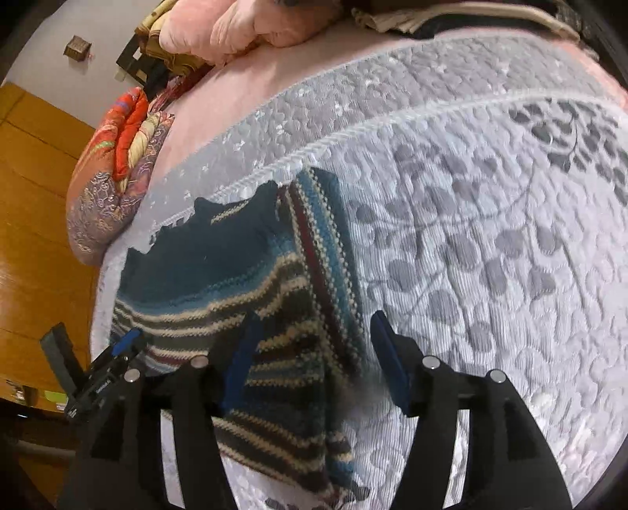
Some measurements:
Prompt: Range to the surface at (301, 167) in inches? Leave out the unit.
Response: 9.4

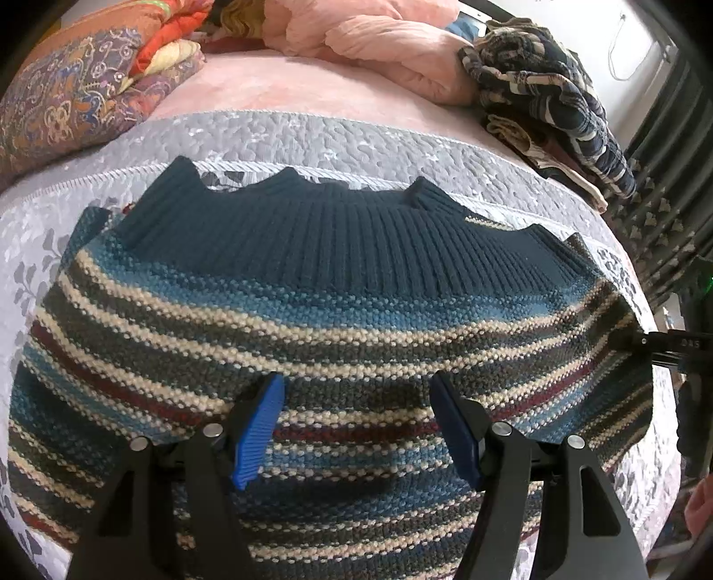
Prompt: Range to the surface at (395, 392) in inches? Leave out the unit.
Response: 4.7

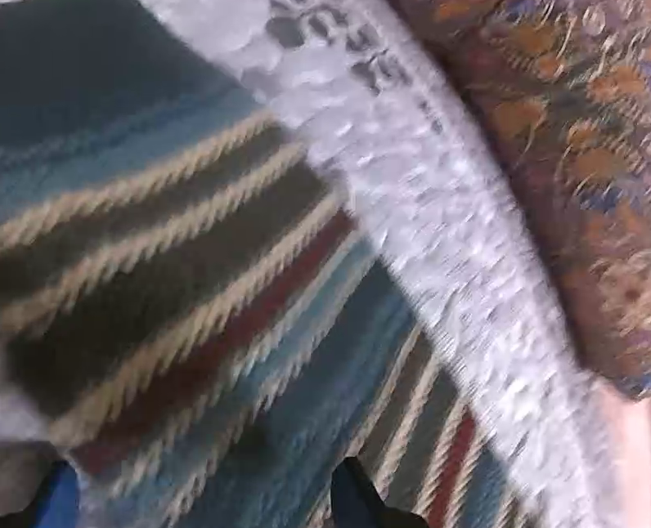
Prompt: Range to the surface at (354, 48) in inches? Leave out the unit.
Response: 11.5

